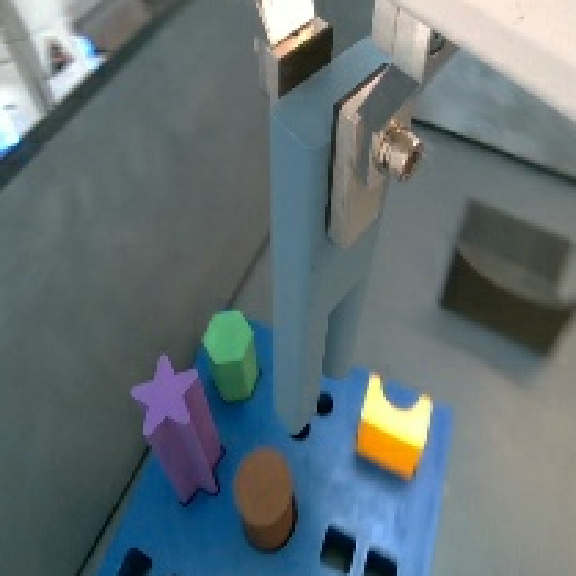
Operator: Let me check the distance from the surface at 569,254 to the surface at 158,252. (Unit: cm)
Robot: The actual distance between the surface at 569,254 and the surface at 158,252 is close to 44.9 centimetres.
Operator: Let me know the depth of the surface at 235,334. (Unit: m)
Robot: The camera is separated from the surface at 235,334 by 0.357 metres.
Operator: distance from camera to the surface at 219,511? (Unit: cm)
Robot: From the lens, the surface at 219,511 is about 34.3 centimetres away.
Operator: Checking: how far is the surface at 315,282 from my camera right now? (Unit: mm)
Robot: The distance from the camera to the surface at 315,282 is 167 millimetres.
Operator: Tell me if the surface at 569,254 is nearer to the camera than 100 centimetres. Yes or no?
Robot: Yes
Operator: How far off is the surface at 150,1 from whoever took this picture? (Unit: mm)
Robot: From the lens, the surface at 150,1 is about 944 millimetres away.
